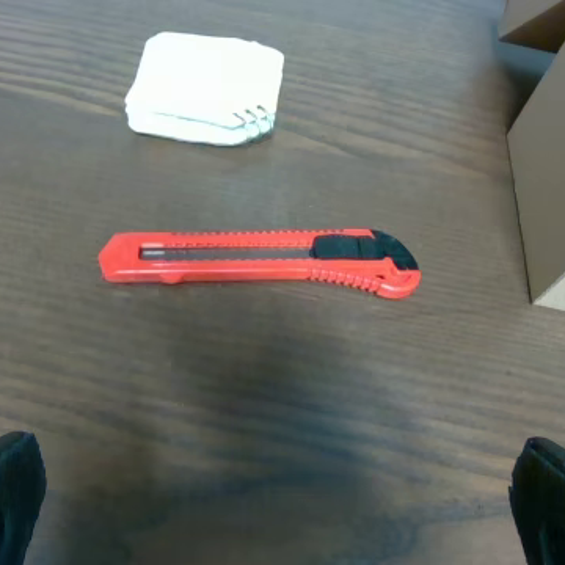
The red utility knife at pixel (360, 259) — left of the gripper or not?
Nope.
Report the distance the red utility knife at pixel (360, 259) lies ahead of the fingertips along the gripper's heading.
0.151 m.
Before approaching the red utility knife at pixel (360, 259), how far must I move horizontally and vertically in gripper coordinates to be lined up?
Right by 0.040 m; down by 0.024 m.
